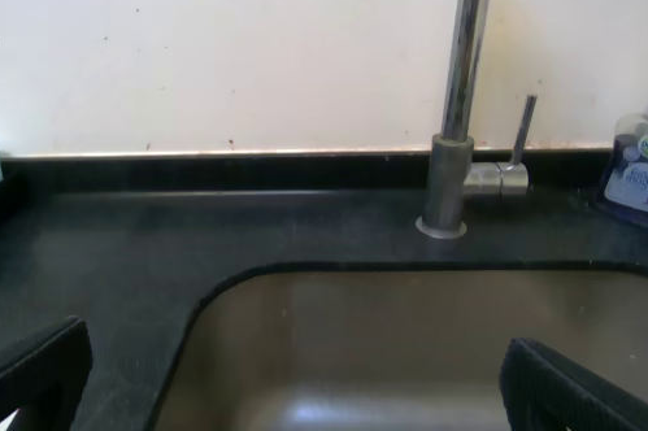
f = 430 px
**Which border of the image, left or right, is farther from the faucet?**
left

**With columns numbered from the right edge, is the column shift that would bring the faucet to the centre positive or negative?**
positive

